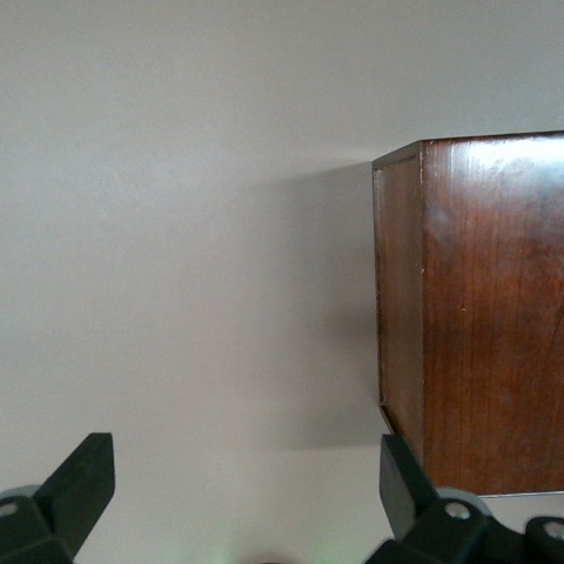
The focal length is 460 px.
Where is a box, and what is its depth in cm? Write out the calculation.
Pixel: (530, 306)
Edges: (509, 135), (519, 491)
Size in pixels = √((519 − 509)² + (491 − 135)²) = 356 px
Real size ≈ 33.7 cm
Depth = focal length × real size ÷ size in pixels = 460 × 33.7 ÷ 356 = 43.5 cm
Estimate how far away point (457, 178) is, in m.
0.392
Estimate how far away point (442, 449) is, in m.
0.437
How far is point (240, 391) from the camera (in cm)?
65.2
